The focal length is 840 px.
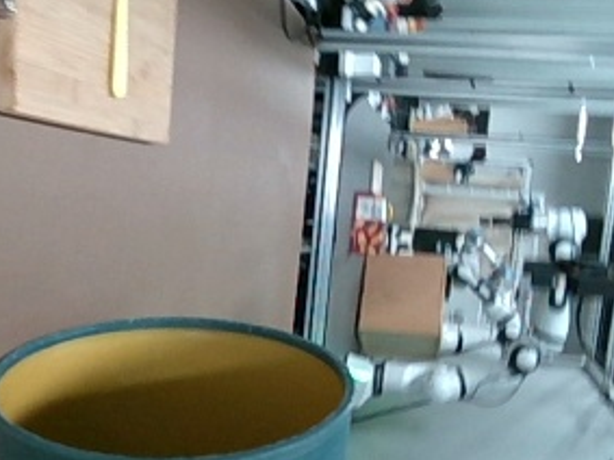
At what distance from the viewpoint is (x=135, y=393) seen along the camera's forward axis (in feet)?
0.67

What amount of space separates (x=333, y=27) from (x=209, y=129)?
0.94 m

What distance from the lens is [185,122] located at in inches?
38.80

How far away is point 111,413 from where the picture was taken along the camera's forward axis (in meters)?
0.20

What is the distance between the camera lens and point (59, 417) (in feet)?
0.61

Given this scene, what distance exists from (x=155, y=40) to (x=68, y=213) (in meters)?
0.22

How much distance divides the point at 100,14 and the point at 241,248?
67.9cm

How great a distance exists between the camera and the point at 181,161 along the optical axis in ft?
3.24

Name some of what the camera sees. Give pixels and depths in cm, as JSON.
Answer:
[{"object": "board", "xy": [72, 14], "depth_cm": 63.2}]

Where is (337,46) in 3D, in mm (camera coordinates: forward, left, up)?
(1806, -57, 377)

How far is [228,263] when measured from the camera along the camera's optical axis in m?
1.24

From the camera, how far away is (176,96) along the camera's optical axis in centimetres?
95.0

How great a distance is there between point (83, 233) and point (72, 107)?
125mm

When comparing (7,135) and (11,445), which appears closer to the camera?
(11,445)

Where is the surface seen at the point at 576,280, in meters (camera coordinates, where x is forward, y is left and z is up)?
(1.158, -0.352, -0.070)

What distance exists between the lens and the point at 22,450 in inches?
5.63
